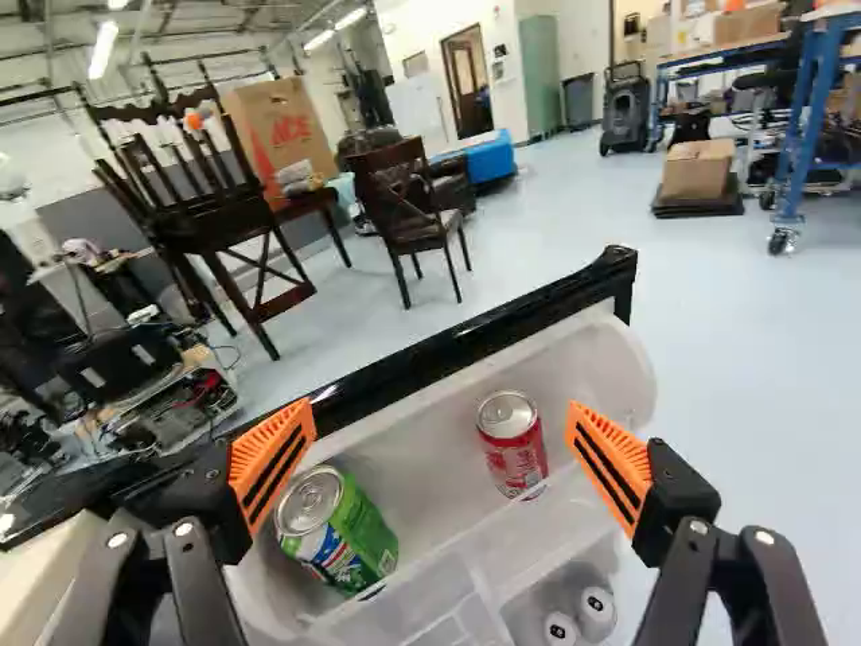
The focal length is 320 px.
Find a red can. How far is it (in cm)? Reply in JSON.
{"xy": [515, 451], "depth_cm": 26.9}
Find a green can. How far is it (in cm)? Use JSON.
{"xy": [353, 539], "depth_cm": 23.8}
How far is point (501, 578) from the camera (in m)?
0.409
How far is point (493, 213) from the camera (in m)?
3.247
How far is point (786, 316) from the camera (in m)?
1.255
